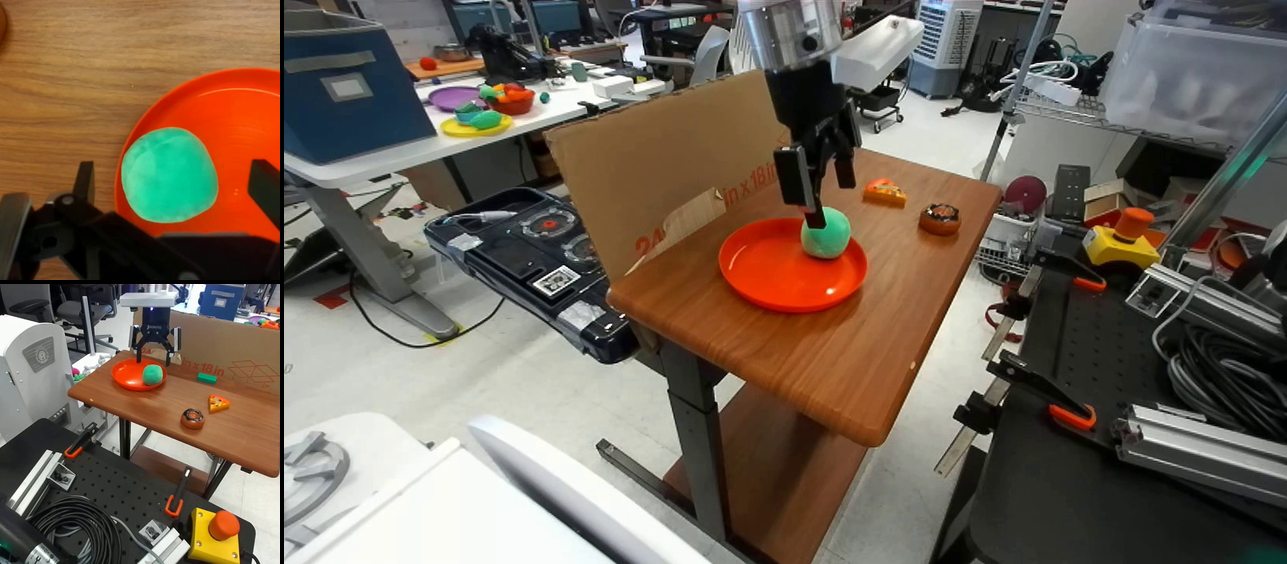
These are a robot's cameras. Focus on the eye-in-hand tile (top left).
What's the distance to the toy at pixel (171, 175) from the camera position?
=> 19.2 cm
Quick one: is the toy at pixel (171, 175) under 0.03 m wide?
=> no
